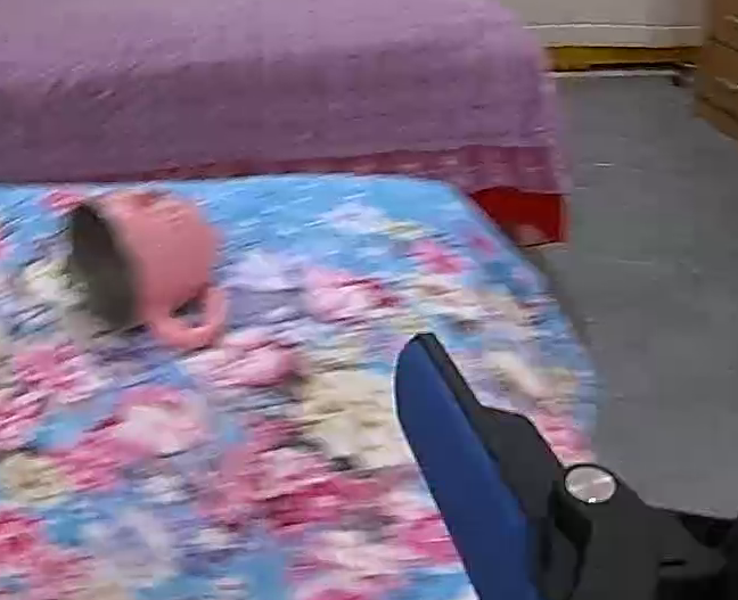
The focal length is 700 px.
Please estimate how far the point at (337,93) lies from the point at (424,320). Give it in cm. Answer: 70.4 centimetres
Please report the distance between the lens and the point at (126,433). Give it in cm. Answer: 31.4 centimetres
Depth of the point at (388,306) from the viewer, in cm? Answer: 40.1 centimetres
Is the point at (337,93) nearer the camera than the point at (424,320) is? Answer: no
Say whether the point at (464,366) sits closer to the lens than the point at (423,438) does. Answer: no
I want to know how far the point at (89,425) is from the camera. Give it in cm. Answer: 31.5 centimetres
